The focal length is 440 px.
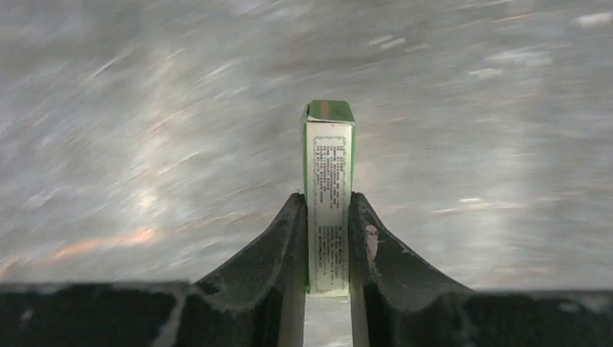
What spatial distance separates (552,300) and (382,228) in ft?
0.252

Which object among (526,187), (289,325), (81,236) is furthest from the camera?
(526,187)

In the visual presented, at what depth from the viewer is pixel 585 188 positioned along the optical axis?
0.262 metres

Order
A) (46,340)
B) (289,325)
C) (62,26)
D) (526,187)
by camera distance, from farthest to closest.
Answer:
(526,187) > (62,26) > (289,325) > (46,340)

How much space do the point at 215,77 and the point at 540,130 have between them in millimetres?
188

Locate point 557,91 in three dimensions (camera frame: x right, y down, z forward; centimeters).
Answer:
(14.8, -4.8, 24.3)

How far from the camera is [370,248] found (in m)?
0.095

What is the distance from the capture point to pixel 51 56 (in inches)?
8.26

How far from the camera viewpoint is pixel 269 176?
237 millimetres

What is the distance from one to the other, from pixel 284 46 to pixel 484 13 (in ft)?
0.364

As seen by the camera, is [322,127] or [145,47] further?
[145,47]

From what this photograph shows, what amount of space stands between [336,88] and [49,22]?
140 millimetres

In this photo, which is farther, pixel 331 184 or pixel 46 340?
pixel 331 184

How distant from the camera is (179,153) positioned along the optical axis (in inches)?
9.00

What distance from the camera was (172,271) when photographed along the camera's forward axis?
0.245m

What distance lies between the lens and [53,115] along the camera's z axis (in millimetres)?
217

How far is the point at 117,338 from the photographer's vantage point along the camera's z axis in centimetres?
3.3

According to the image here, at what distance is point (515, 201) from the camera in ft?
0.848

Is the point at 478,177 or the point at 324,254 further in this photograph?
the point at 478,177

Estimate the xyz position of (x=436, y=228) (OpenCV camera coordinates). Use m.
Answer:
(0.078, 0.033, 0.257)

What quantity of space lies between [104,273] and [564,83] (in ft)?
0.917

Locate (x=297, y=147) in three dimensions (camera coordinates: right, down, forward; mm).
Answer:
(-4, -14, 235)

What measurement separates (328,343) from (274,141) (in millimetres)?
129
